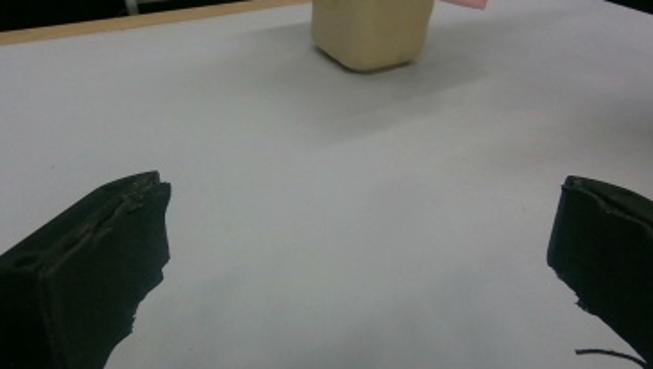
Of the pair the beige block near (x=372, y=13) and the spot at pixel (x=42, y=22), the one farther out is the spot at pixel (x=42, y=22).
The camera sees the spot at pixel (x=524, y=188) at a depth of 23 cm.
The spot at pixel (x=287, y=323) has a depth from the camera of 16 cm.
The spot at pixel (x=320, y=291) appears at a camera distance of 17 cm.
Measured from the camera, the spot at pixel (x=535, y=95) is 31 cm away.
The depth of the spot at pixel (x=589, y=18) is 47 cm.
Looking through the camera, the spot at pixel (x=137, y=285) is about 8 cm away.
